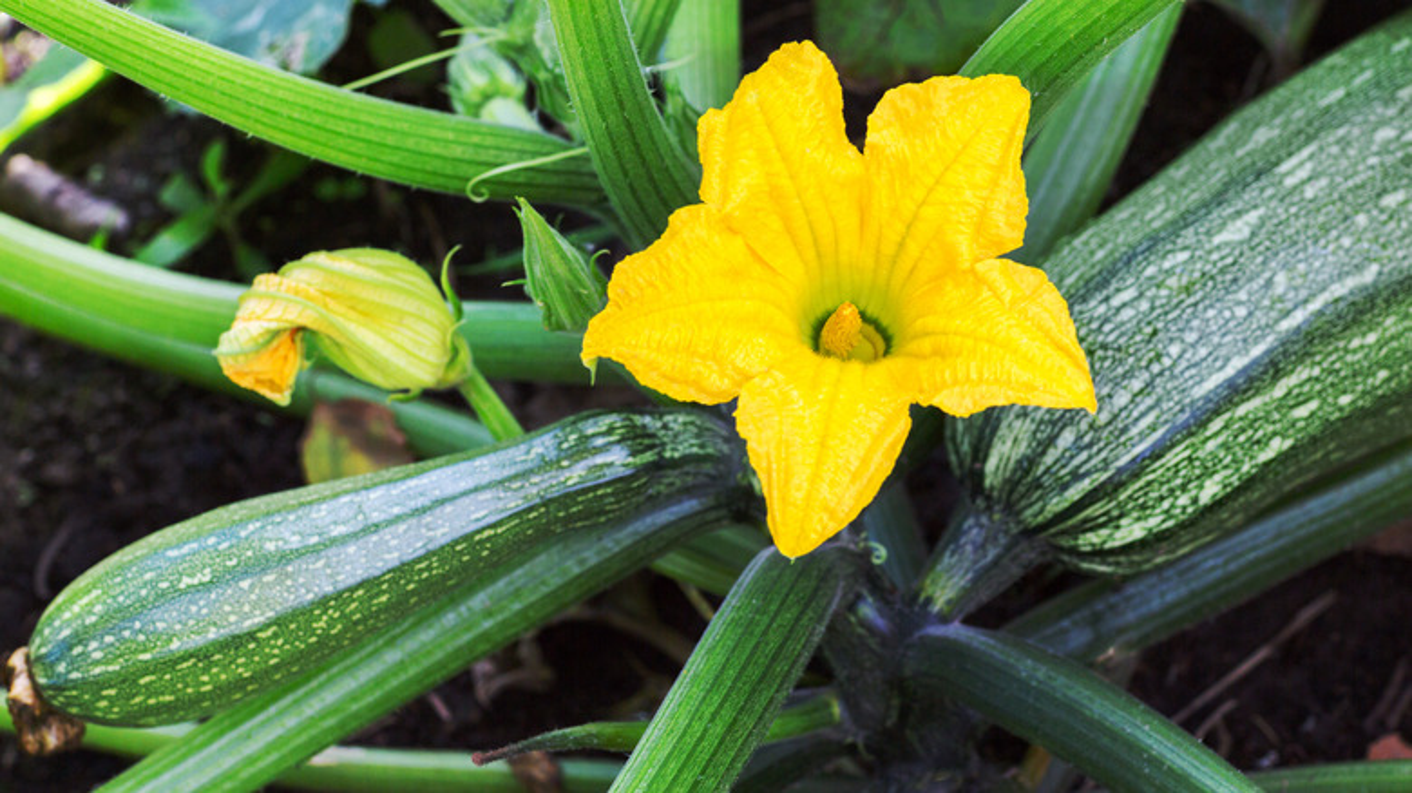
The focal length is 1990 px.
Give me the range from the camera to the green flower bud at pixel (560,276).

Approximately 53.3 cm.

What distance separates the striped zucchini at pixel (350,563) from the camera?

Approximately 56.3 cm.

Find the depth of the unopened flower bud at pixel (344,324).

Approximately 56.6 cm.

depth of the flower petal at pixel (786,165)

Approximately 50.3 cm.

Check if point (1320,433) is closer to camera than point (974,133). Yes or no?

No.

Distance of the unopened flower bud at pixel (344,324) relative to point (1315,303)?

Approximately 29.8 cm.

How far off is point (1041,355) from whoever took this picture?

Approximately 47.9 cm.

